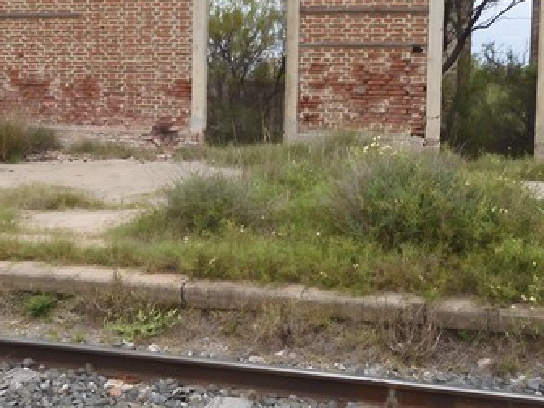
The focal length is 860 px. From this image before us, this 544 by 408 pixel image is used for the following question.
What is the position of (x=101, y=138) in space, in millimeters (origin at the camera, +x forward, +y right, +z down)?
(14291, -2859, -1097)

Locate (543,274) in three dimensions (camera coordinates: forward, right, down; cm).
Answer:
(583, 177, 45)

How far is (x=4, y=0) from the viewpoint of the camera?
1448cm

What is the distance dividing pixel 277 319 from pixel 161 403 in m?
1.28

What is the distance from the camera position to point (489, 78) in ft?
52.7

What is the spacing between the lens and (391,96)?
42.4ft

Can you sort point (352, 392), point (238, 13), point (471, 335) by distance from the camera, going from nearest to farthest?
point (352, 392), point (471, 335), point (238, 13)

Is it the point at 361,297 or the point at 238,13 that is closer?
the point at 361,297

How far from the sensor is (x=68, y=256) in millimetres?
6646

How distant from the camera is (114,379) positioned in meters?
4.98

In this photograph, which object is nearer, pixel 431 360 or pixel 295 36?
pixel 431 360

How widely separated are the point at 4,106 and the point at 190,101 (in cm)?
342

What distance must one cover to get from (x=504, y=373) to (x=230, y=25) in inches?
555

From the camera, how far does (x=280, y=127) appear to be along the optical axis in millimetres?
16929

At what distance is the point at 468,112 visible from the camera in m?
15.6

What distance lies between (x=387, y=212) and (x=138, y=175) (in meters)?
5.99

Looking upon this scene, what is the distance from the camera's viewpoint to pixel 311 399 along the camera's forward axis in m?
4.74

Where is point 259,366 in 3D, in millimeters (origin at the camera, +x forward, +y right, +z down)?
(4886, -72, 900)

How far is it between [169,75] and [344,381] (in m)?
9.88

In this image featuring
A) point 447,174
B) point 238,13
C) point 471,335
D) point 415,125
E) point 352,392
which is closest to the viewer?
point 352,392

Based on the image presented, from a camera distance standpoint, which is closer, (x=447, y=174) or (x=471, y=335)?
(x=471, y=335)

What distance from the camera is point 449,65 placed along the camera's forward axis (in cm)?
1668

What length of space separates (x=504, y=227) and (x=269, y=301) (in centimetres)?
188
